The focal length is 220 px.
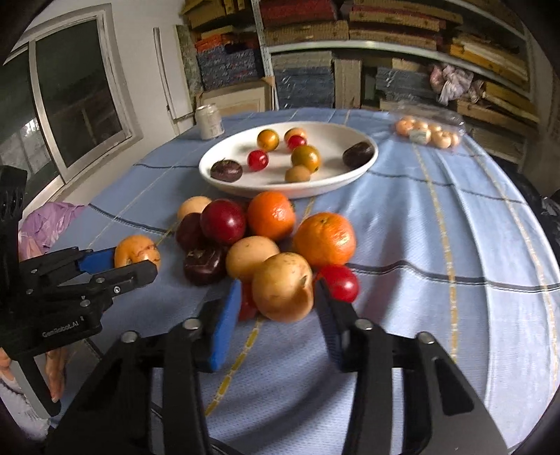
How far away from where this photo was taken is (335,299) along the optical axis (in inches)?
3.73

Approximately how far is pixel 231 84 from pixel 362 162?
154.3 cm

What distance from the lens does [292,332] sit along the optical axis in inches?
5.39

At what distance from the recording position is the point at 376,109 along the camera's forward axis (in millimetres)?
1061

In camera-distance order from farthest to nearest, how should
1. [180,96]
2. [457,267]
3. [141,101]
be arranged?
[180,96], [141,101], [457,267]

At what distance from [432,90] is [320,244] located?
1366 millimetres

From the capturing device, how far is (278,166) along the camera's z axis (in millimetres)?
304

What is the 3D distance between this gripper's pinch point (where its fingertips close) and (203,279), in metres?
0.071

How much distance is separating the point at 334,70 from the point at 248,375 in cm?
144.6

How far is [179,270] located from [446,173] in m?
0.386

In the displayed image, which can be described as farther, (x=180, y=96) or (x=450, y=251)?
(x=180, y=96)

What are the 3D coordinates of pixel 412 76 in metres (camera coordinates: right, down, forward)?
(0.786, -0.890, 0.815)

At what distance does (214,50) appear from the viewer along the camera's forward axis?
116.0 centimetres

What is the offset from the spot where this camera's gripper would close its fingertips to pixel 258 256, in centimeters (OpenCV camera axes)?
(-1.5, -1.8, 2.9)

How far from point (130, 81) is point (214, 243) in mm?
1507

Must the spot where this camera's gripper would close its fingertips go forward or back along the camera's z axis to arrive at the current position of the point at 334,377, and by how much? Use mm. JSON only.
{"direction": "back", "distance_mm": 23}

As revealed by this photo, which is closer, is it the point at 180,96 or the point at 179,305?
the point at 179,305

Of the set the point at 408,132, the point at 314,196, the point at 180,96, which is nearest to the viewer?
the point at 314,196

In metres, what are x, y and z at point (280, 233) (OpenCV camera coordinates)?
(0.003, 0.003, 0.180)

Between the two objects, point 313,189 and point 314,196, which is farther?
point 314,196

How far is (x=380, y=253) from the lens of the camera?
0.569ft

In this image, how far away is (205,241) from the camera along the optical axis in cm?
18.7

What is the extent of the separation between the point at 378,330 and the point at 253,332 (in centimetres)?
9.6

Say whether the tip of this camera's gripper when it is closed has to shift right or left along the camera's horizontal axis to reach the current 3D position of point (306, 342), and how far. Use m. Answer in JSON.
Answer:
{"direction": "right", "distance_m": 0.019}

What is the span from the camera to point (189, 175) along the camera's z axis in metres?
0.349

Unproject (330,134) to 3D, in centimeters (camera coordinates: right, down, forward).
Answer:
(9.5, -17.0, 34.7)

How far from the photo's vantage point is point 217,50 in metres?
1.155
